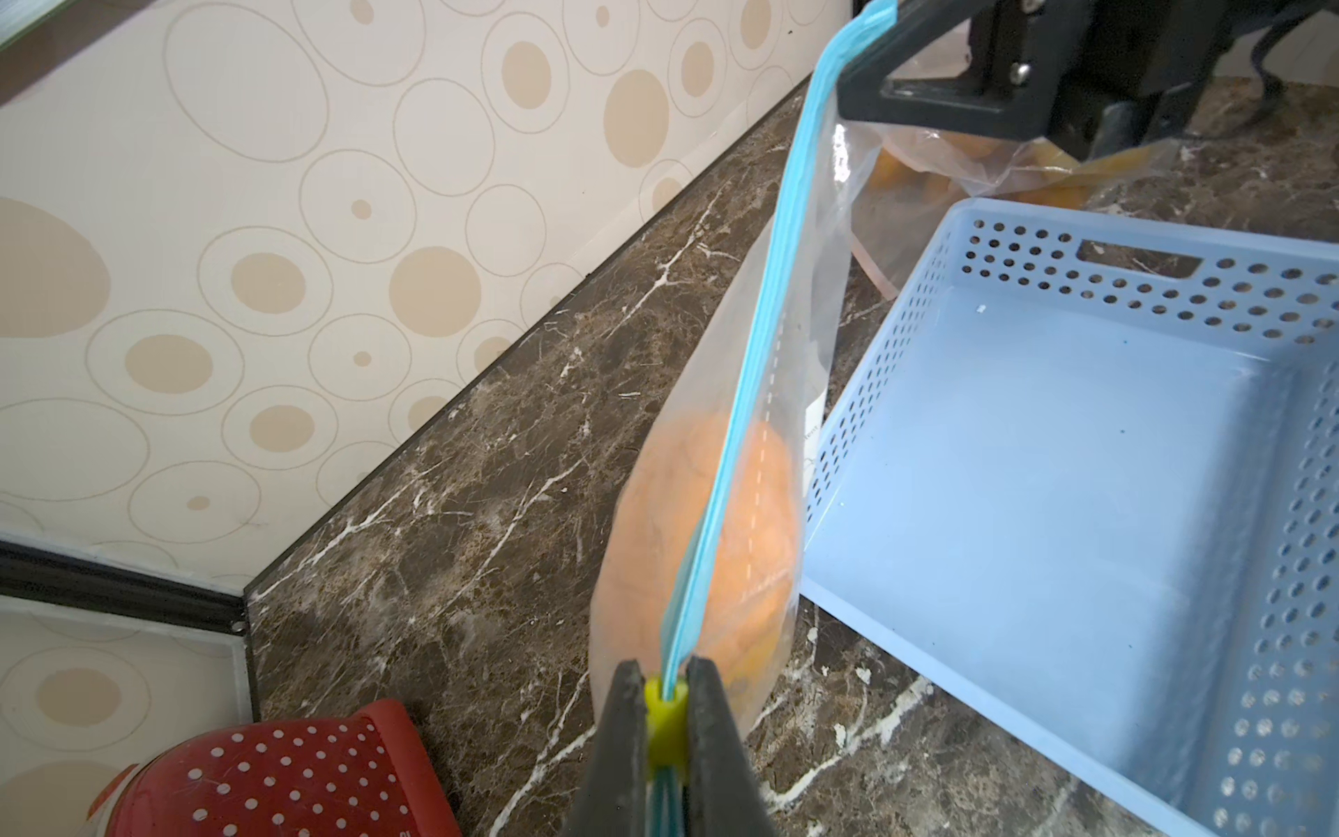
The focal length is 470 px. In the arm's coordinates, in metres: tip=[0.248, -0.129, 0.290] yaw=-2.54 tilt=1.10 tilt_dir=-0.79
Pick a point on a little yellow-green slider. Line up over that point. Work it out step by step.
Little yellow-green slider: pixel (662, 723)
Going straight down, the gripper lands at: (665, 682)
Offset right in the image: about 0.004 m
Offset up in the image: about -0.008 m
Image right, in the arm's axes = (cos(yaw), sin(yaw)) = (cos(-2.54), sin(-2.54)) = (-0.824, -0.566)
Image up, in the arm's axes = (-sin(yaw), cos(yaw)) = (0.566, -0.824)
Move = offset right * image right + offset up * image up = 0.004 * (-0.824, -0.566) + (-0.008) * (0.566, -0.824) = (-0.008, 0.004) m
New position = tip + move = (0.248, -0.129) + (-0.008, 0.004) = (0.240, -0.125) m
Distance to move = sqrt((-0.008)^2 + 0.004^2) = 0.009 m
Lined up to begin with (within 0.02 m)? 0.009 < 0.02, so yes
